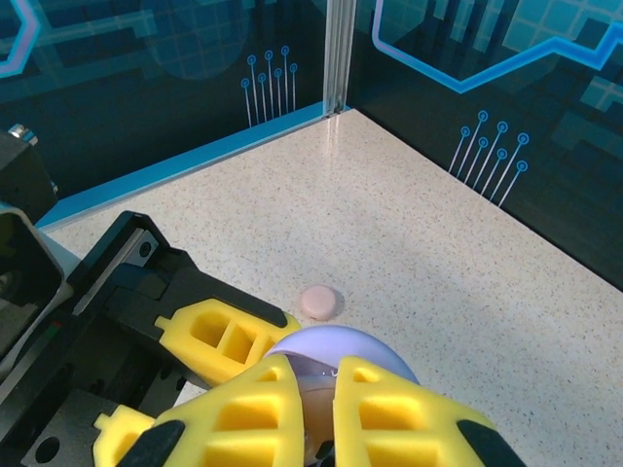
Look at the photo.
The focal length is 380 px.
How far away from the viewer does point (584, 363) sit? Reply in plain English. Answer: I'd say 470 millimeters.
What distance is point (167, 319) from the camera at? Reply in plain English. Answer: It's roughly 116 millimeters from the lens.
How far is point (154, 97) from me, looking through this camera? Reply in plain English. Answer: It's about 634 millimeters away.
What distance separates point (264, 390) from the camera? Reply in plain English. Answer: Close to 73 millimeters.
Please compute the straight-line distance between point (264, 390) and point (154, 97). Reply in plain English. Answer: Looks like 671 millimeters.
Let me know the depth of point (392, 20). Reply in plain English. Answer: It's 665 millimeters away.
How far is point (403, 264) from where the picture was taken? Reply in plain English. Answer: Depth: 563 millimeters.
